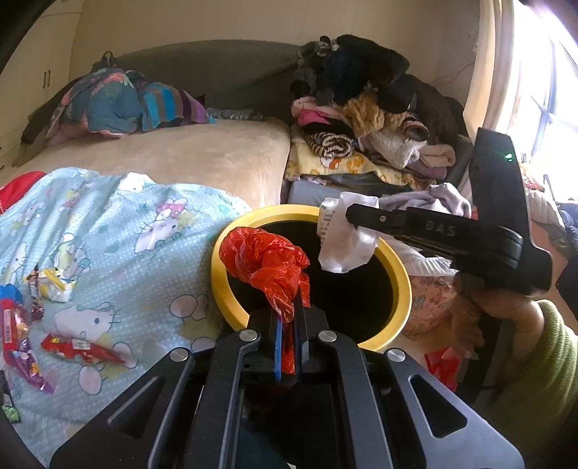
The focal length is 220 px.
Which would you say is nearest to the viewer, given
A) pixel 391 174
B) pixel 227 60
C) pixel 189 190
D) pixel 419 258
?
pixel 189 190

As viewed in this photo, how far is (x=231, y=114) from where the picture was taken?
118.0cm

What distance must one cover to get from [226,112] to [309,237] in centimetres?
119.4

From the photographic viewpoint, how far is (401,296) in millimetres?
254

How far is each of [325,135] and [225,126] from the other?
18.89 inches

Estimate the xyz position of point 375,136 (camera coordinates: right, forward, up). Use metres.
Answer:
(0.390, 0.861, 0.448)

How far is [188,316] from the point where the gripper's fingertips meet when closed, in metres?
0.137

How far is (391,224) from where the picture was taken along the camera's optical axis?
146 mm

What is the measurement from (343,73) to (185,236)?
3.155ft

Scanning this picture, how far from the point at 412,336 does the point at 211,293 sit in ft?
2.786

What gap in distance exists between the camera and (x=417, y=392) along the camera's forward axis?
0.154 ft

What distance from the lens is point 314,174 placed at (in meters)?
1.010

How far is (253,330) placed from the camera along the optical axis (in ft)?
0.264

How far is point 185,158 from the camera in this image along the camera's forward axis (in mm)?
567

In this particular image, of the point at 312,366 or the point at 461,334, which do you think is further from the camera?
the point at 461,334

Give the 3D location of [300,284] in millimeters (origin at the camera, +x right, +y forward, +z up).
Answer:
(7, 114, -25)

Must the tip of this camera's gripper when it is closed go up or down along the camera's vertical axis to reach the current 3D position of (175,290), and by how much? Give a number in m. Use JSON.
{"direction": "down", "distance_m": 0.024}

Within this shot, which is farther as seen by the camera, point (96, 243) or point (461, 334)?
point (96, 243)

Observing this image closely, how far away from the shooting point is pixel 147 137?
74.3cm

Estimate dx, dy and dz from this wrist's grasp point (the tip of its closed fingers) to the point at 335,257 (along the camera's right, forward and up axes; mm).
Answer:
(44, 70, 17)

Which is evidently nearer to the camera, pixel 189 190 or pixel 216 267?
pixel 216 267

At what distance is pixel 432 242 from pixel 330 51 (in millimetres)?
1125

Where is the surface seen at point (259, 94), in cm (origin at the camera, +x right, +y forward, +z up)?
(-18.6, 125.2, 95.3)

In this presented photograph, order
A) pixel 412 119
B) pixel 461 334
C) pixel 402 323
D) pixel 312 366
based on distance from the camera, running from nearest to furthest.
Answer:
1. pixel 312 366
2. pixel 461 334
3. pixel 402 323
4. pixel 412 119

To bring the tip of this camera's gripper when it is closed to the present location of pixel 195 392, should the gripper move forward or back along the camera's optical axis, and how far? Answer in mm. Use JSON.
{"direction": "back", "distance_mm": 74}

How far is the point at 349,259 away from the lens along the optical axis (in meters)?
0.195

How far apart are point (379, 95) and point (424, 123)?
0.250m
